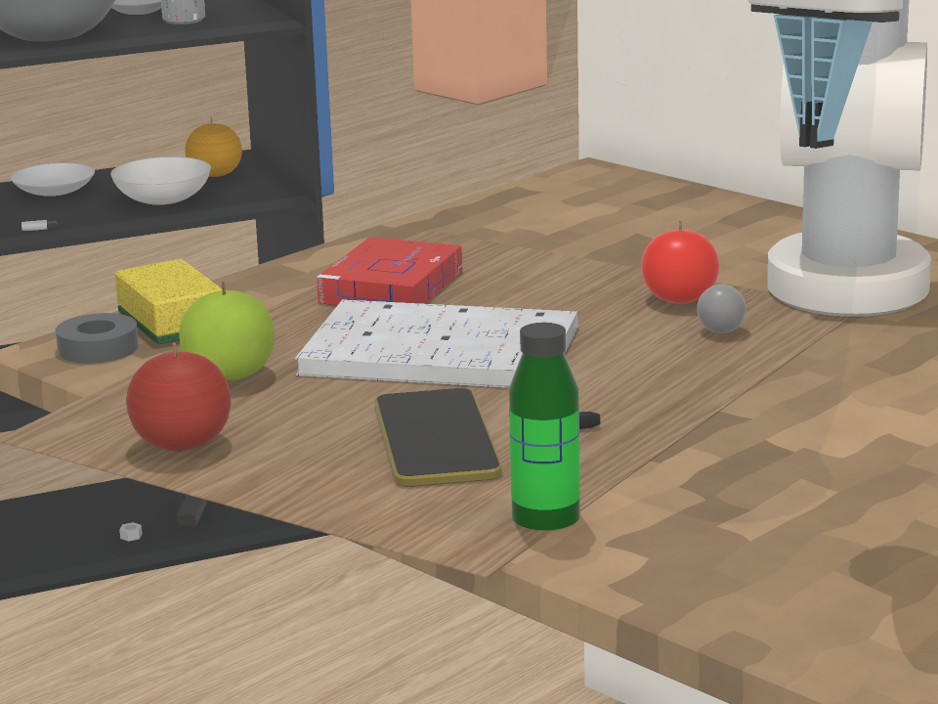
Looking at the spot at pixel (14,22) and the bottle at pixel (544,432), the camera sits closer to the bottle at pixel (544,432).
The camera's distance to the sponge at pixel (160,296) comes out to 1.80 m.
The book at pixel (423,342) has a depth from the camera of 1.75 m.
